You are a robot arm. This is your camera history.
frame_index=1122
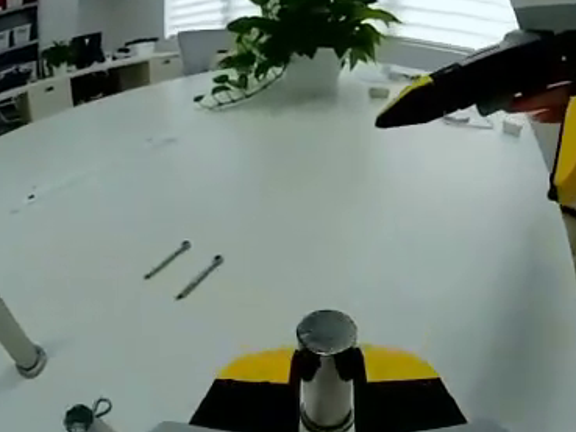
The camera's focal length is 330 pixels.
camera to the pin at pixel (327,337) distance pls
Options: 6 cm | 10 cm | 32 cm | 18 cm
10 cm
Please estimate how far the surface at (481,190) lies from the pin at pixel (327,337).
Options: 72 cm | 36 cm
36 cm
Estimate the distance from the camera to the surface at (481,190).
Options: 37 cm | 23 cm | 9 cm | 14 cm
37 cm
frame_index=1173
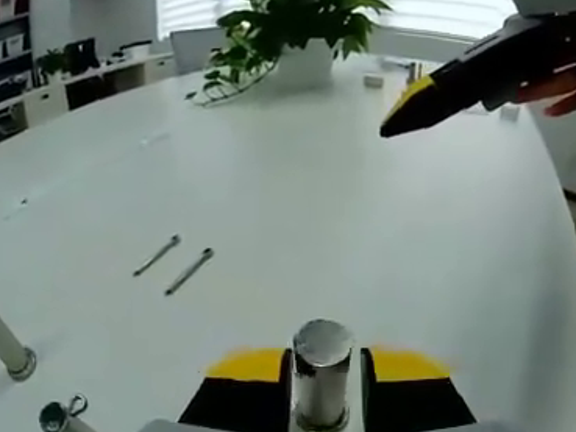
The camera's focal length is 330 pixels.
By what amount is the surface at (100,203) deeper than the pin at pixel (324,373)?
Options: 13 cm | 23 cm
23 cm
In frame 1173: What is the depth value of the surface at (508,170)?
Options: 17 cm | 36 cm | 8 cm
36 cm
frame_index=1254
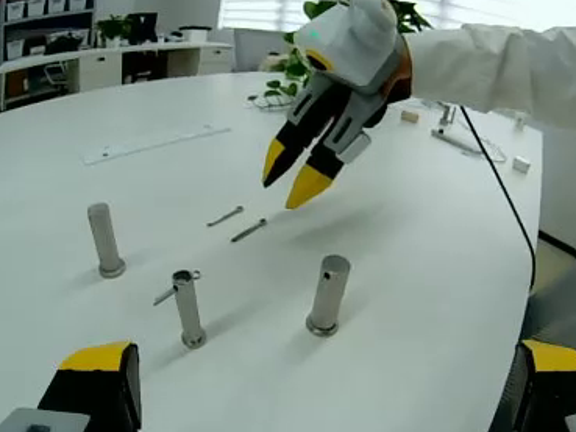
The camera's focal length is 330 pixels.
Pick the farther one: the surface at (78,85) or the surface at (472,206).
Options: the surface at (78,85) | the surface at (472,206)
the surface at (78,85)
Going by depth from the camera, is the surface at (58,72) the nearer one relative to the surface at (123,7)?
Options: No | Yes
Yes
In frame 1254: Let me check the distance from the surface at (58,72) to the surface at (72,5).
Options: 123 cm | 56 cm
123 cm
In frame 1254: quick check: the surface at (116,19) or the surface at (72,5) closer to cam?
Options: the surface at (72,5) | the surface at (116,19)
the surface at (116,19)
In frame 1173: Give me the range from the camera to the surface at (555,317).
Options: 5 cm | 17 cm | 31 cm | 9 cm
17 cm
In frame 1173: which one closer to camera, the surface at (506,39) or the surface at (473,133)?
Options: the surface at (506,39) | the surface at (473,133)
the surface at (506,39)
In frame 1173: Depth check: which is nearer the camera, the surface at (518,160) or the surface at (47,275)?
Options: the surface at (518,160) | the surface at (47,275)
the surface at (47,275)
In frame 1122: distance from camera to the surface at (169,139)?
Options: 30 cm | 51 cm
51 cm
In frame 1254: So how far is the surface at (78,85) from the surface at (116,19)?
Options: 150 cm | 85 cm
85 cm
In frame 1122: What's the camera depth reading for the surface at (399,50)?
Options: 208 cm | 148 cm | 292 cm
208 cm
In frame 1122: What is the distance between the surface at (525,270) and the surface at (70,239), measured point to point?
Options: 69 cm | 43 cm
43 cm
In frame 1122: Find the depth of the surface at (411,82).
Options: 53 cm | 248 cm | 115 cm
115 cm
